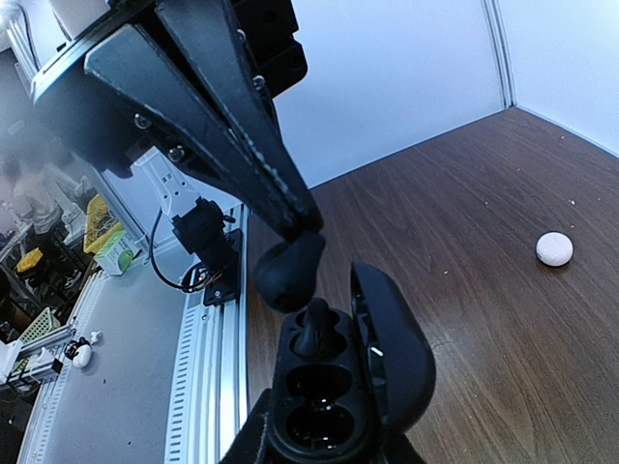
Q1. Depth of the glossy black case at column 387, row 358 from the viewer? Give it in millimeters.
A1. 61 millimeters

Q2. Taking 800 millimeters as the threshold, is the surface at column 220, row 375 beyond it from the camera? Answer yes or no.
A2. No

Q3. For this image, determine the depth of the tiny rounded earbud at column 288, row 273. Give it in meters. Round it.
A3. 0.07 meters

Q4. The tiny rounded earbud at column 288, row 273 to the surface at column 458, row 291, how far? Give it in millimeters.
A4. 359 millimeters

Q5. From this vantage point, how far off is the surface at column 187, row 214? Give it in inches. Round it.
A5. 19 inches

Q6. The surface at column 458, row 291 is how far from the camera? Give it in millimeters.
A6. 371 millimeters

